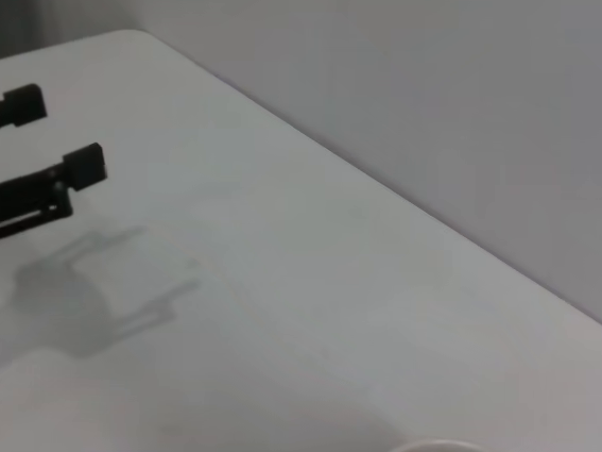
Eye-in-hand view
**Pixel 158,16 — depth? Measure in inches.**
25.1

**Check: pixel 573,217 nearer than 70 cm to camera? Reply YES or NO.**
YES

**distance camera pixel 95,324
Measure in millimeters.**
378

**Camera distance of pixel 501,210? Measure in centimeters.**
42.3

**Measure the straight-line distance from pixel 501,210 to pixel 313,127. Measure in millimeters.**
180

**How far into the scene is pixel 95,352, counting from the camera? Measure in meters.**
0.364

